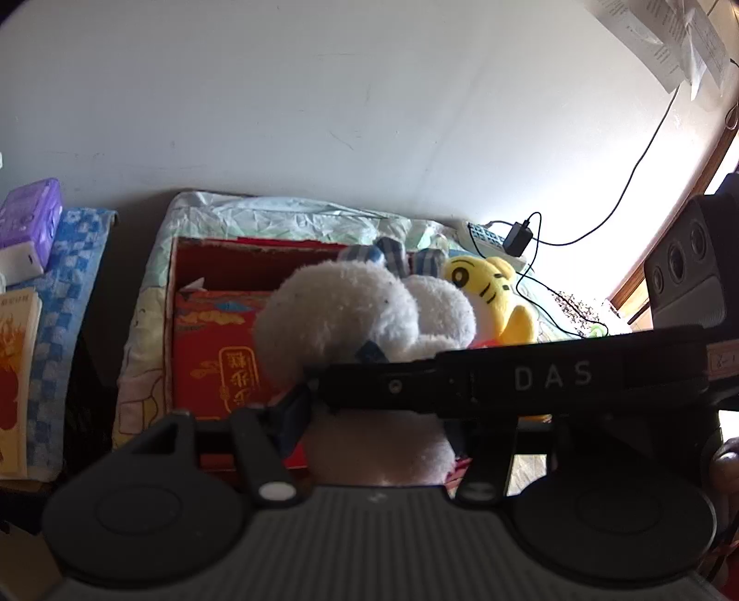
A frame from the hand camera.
> Estimate the camera's range to the spot at pixel (124, 367). Reply in plain English.
The distance between the lens and the spot at pixel (124, 367) is 25.8 centimetres.
> In this picture, how far from the camera is the spot at pixel (543, 260)? Reply in plain English.
The camera is separated from the spot at pixel (543, 260) by 99.4 centimetres.
> Depth ordering question: the spot at pixel (231, 381) in front of the spot at pixel (489, 524) relative to the camera?
nope
> Of the spot at pixel (192, 57) and the spot at pixel (301, 368), which sits deeper in the scene? Reply in plain English.
Comparing the spot at pixel (192, 57) with the spot at pixel (301, 368), the object at greater depth is the spot at pixel (192, 57).
